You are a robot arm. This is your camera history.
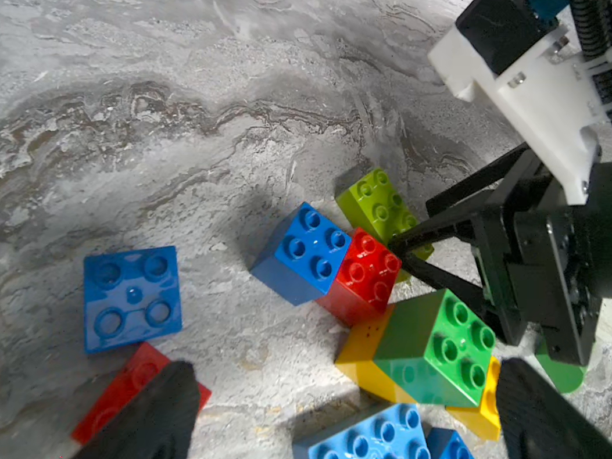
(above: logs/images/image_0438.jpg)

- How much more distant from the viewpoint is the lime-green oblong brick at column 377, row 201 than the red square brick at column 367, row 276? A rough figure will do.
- 4 cm
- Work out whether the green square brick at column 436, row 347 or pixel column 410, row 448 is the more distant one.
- pixel column 410, row 448
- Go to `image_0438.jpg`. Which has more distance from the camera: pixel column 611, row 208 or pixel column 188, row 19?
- pixel column 188, row 19
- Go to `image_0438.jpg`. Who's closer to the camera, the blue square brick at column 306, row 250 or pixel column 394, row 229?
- the blue square brick at column 306, row 250
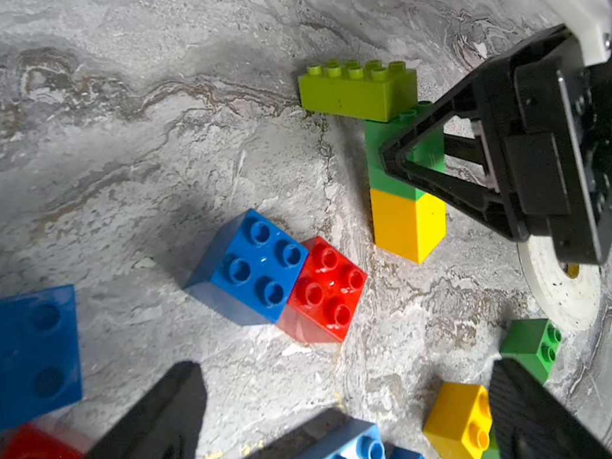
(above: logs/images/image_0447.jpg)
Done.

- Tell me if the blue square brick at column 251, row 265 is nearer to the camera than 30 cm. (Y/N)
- Y
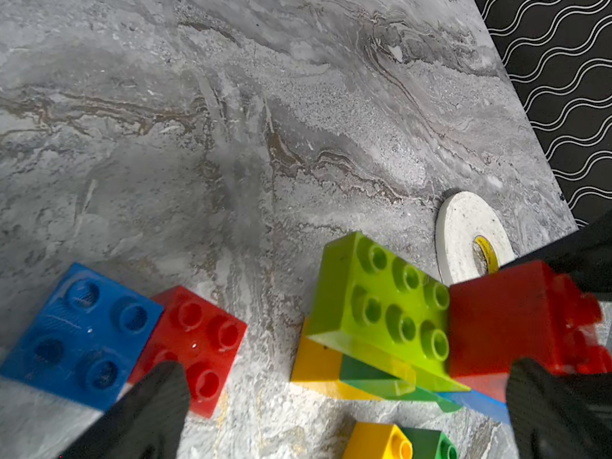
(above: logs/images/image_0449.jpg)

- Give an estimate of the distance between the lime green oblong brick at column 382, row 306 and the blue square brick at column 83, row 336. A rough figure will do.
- 9 cm
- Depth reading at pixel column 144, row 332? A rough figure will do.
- 14 cm
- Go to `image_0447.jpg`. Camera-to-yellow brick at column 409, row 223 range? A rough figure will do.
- 21 cm
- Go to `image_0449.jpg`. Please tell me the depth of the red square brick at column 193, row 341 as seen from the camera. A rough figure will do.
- 15 cm
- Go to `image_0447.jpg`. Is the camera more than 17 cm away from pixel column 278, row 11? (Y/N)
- Y
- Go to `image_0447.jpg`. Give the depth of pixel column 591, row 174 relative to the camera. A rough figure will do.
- 12 cm
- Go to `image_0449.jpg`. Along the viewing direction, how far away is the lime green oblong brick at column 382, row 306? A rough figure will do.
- 13 cm
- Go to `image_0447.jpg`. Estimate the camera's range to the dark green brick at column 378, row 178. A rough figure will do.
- 21 cm
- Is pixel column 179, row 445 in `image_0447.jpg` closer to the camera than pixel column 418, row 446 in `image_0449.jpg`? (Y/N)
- Y
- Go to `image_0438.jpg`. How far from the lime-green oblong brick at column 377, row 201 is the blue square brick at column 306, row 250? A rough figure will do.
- 7 cm
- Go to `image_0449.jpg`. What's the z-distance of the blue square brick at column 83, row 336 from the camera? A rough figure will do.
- 13 cm
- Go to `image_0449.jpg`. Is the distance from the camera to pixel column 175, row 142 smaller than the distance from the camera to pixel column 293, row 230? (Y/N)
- Y
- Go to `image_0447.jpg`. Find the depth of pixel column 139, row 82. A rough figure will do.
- 19 cm
